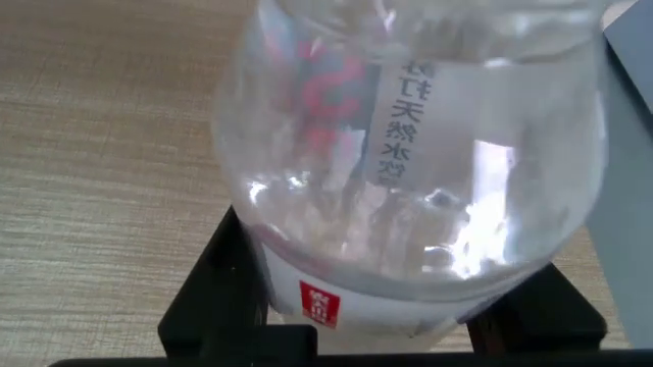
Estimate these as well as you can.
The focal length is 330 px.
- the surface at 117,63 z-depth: 0.229 meters
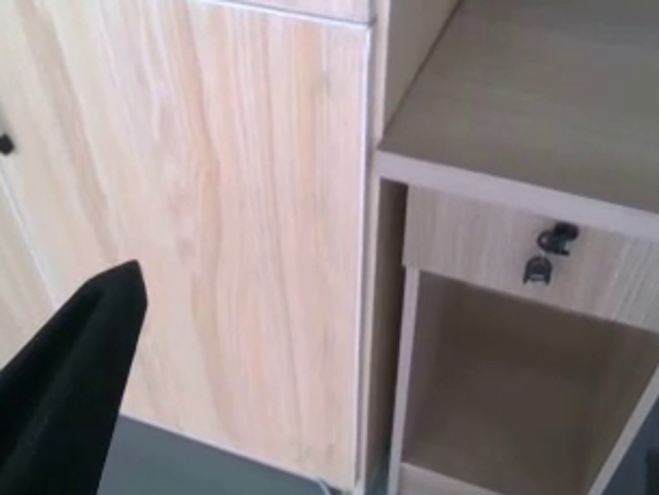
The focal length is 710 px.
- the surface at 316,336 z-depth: 0.760 meters
